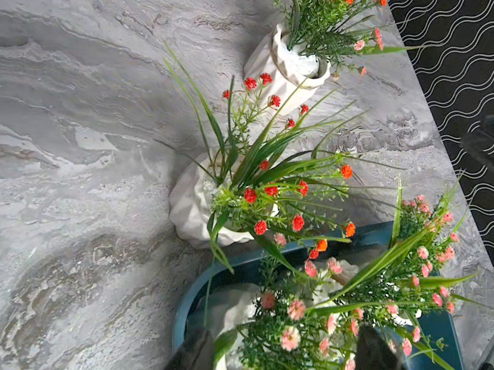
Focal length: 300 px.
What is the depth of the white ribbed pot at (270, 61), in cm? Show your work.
Real size ≈ 8.6 cm
Opposite edges: (256, 48), (312, 95)
Size in pixels = √((312 − 256)² + (95 − 48)²) = 73 px
Distance from the camera = focal length × real size ÷ size in pixels = 300 × 8.6 ÷ 73 = 35.3 cm
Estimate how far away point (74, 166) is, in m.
0.27
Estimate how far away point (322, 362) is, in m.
0.18
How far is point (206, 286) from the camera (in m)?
0.25
